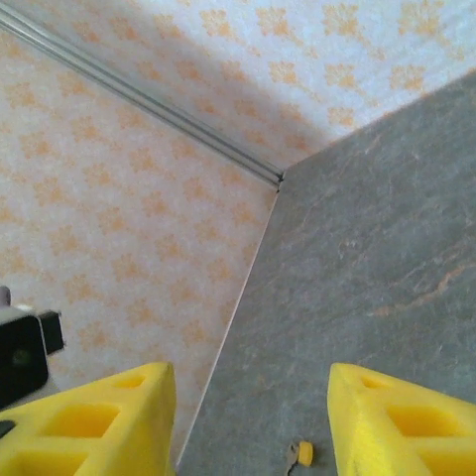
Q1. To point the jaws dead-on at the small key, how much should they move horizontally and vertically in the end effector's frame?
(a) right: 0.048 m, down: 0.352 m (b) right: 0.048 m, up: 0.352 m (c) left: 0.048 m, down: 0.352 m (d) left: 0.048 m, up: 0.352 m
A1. a

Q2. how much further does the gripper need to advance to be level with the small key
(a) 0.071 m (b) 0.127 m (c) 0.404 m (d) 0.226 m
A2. d

